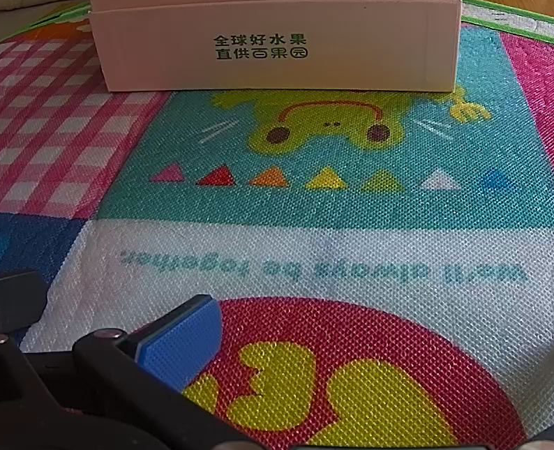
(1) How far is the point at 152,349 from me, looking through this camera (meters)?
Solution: 0.10 m.
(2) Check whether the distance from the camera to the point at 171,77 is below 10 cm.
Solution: No.
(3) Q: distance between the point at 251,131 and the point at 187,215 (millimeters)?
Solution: 59 mm.
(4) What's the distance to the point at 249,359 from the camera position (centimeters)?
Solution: 15 cm.
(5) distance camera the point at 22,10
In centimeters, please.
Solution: 73 cm.
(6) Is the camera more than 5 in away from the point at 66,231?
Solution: Yes.
